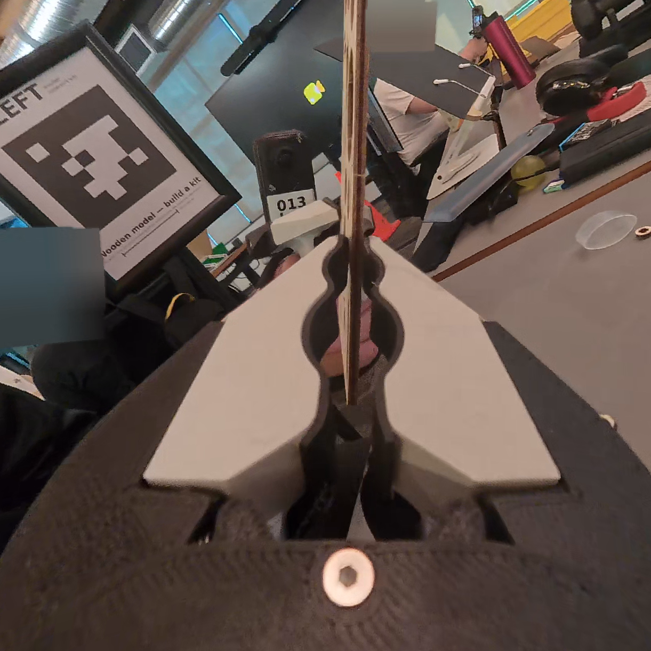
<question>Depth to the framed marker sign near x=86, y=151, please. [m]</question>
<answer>0.601</answer>
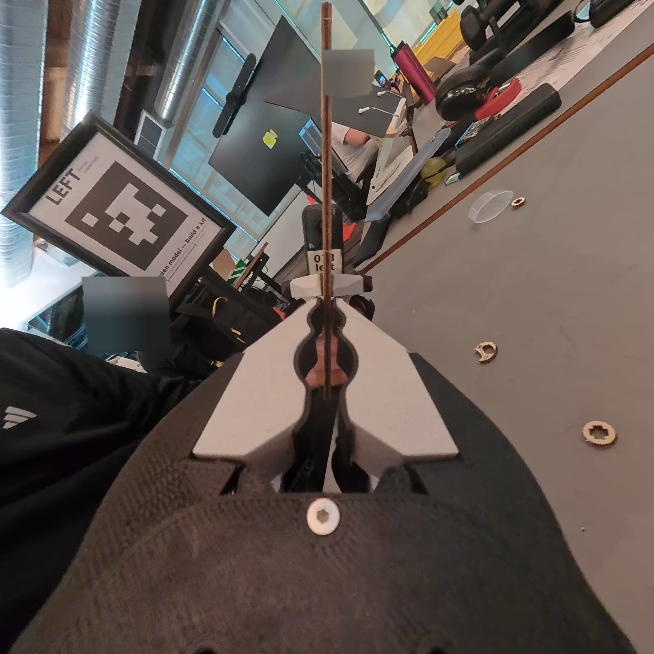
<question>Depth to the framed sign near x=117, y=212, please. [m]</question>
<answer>0.547</answer>
